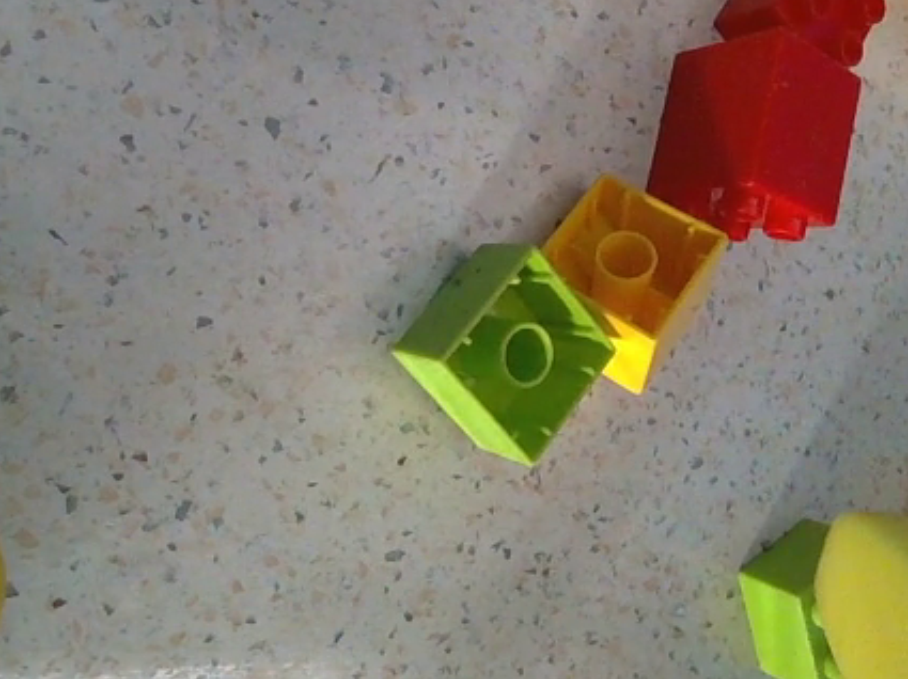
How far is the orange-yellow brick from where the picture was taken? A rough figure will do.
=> 184 mm
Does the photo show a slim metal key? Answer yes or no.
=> no
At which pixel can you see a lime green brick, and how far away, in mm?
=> (507, 351), 169 mm
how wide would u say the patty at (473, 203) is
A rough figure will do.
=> no patty visible
